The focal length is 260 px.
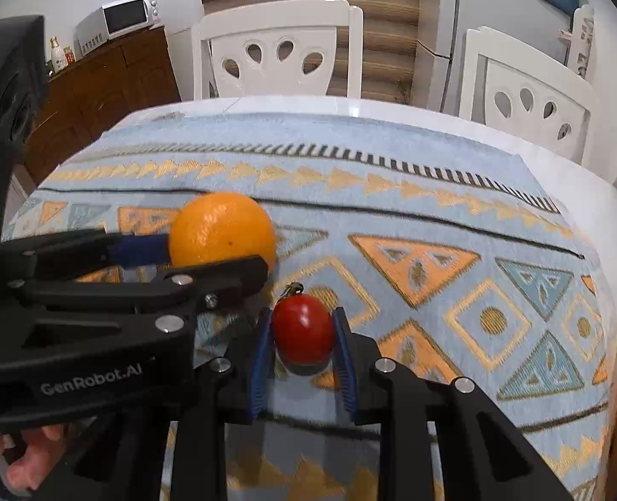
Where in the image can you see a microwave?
(125,14)

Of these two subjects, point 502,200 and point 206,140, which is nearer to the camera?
point 502,200

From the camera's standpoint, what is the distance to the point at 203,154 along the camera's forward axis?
227mm

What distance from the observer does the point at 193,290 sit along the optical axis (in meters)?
0.082

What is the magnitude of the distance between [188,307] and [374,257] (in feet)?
0.353

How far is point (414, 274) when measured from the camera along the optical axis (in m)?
0.141

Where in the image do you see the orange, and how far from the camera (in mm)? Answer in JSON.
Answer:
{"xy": [221, 229], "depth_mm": 115}

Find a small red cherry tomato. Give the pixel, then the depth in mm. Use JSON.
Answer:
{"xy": [303, 332], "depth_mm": 104}

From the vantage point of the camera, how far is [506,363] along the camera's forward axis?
106 millimetres

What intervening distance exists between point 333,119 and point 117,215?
253mm

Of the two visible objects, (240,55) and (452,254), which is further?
(240,55)

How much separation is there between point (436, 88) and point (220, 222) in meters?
0.973

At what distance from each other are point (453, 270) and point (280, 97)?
35.3cm

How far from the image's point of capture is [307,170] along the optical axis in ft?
0.658

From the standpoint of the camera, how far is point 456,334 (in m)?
0.120

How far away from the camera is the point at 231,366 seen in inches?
2.93

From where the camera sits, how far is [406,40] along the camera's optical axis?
103.6 centimetres

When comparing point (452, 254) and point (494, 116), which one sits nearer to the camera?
point (452, 254)

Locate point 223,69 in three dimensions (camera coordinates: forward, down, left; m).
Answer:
(0.455, -0.391, 0.180)

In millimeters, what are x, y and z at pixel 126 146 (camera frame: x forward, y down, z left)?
(272, -138, 240)
